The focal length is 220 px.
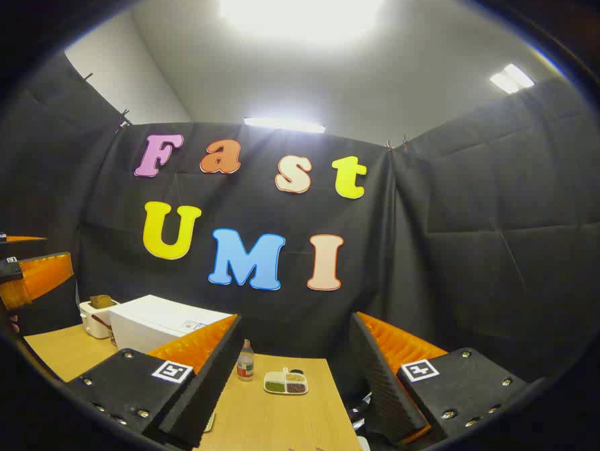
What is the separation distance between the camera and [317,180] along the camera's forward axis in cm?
109.9

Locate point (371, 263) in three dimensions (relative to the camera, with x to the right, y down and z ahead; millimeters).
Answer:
(363, 216, 1022)

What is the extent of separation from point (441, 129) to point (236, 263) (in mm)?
1257

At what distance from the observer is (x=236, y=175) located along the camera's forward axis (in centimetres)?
102.7

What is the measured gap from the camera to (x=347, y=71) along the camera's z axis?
5.174ft

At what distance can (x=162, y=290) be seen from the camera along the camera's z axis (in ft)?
2.793

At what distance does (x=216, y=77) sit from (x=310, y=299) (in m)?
2.568

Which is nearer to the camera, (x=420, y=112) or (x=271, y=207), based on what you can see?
(x=271, y=207)

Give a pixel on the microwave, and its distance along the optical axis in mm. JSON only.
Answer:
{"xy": [154, 327], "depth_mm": 478}

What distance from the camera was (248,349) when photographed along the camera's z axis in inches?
22.92

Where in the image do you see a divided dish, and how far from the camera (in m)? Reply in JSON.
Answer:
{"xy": [285, 382], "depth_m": 0.567}

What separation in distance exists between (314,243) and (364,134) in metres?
2.398

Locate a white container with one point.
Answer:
(97, 319)

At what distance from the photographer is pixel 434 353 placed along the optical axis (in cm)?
7.7

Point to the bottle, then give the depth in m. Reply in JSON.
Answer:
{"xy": [244, 361], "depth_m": 0.553}

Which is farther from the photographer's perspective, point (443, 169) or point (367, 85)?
point (367, 85)

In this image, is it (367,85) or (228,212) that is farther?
(367,85)

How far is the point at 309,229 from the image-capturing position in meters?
1.035

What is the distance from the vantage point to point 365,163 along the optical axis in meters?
1.174

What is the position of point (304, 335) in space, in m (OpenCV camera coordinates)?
(0.022, 0.595, 0.903)

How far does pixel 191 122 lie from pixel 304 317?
4.535ft
